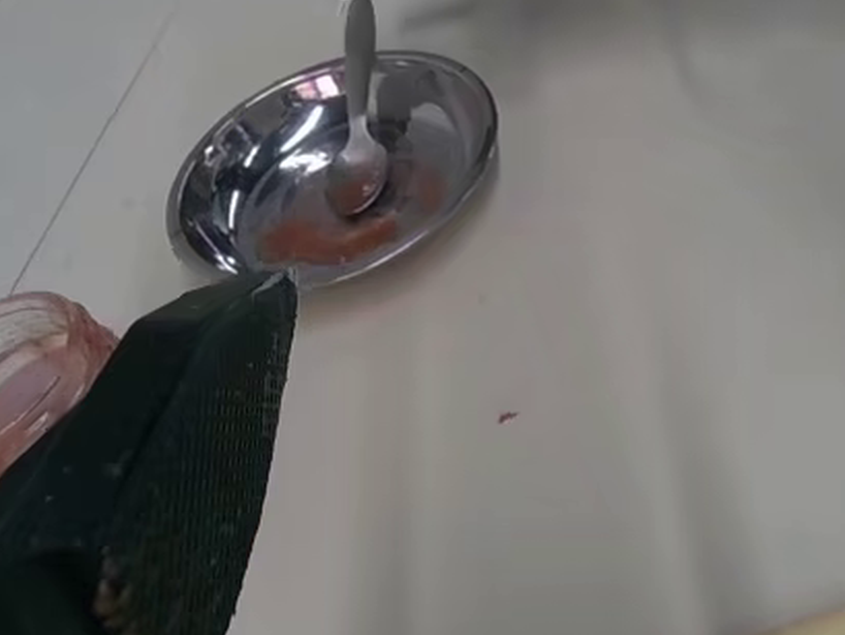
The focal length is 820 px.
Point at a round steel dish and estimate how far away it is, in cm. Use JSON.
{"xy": [246, 209], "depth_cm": 35.0}
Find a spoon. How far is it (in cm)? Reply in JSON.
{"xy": [356, 174], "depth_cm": 35.1}
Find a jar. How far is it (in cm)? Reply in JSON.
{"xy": [3, 375], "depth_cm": 20.6}
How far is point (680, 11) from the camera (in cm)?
39.1
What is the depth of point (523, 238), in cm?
31.0
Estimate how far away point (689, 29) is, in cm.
37.9
